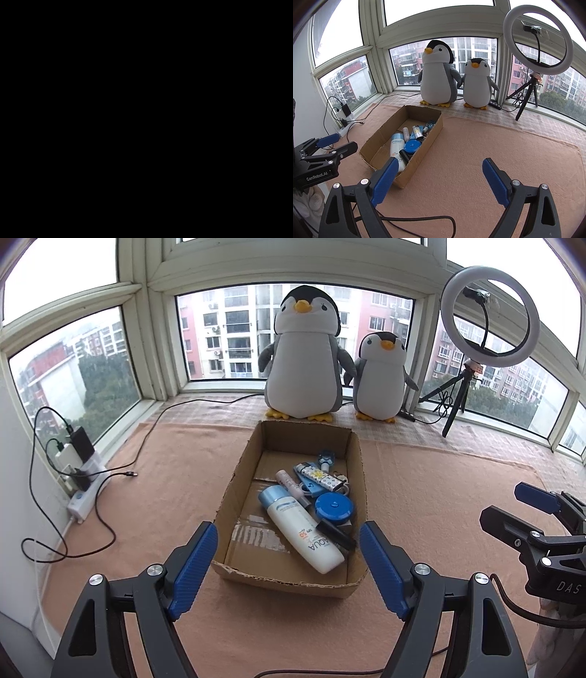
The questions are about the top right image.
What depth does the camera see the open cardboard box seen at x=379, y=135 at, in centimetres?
33.9cm
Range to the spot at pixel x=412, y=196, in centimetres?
23.6cm
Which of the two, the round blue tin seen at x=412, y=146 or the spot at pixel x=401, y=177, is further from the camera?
the round blue tin seen at x=412, y=146
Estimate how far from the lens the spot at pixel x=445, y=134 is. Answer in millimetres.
381mm
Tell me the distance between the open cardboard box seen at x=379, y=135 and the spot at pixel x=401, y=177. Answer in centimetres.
18.5cm
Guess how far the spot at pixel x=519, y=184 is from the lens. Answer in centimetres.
6.1cm
